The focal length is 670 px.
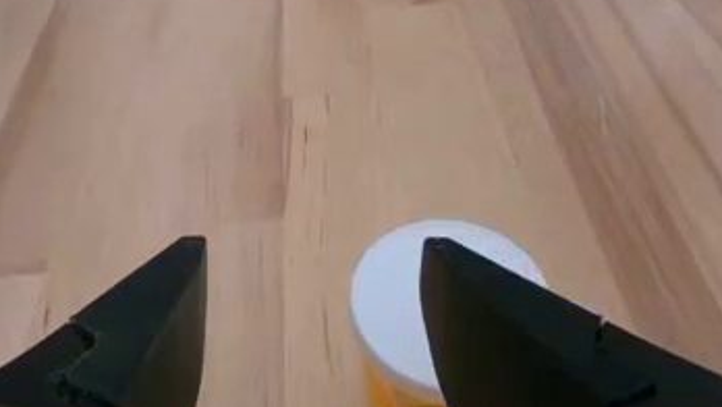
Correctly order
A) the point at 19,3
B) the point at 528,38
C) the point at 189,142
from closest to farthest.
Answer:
the point at 189,142, the point at 528,38, the point at 19,3

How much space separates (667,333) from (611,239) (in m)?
0.037

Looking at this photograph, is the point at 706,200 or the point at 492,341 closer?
the point at 492,341

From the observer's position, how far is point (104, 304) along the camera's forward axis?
76 millimetres

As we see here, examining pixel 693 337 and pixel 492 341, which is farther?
pixel 693 337

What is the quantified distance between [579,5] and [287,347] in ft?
0.759

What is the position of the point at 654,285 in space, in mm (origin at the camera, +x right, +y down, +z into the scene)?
(96, 26, 242)

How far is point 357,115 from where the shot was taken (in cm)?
30.0

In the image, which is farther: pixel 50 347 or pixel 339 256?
pixel 339 256

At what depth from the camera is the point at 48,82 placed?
1.066 feet

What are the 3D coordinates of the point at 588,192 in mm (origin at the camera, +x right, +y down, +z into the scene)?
(84, -5, 268)

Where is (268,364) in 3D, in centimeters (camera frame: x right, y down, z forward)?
(-3.1, 5.3, 22.4)

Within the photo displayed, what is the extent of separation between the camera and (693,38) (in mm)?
327

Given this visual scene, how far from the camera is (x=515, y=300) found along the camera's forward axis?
0.283ft

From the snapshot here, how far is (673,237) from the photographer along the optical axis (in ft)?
0.833

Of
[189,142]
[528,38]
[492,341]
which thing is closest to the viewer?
[492,341]

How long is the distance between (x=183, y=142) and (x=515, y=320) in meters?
0.236

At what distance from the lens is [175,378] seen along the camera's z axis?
79 millimetres

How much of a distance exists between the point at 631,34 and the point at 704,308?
147mm

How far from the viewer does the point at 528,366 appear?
7.9 cm

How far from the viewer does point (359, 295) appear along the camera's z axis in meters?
0.163
